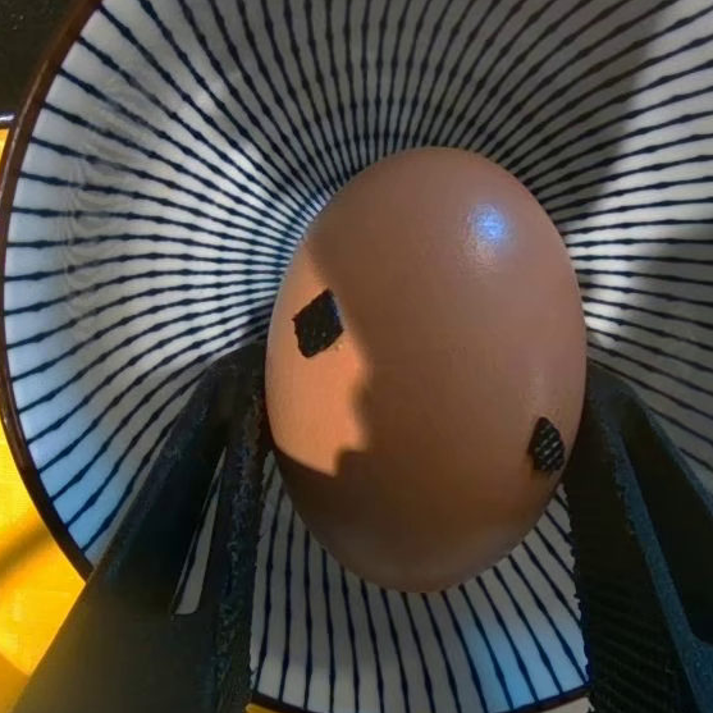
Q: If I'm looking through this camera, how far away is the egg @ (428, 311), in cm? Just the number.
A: 9
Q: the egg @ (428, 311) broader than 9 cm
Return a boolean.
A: False
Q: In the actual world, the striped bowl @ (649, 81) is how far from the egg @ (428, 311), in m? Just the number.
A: 0.06
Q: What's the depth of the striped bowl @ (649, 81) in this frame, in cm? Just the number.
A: 12
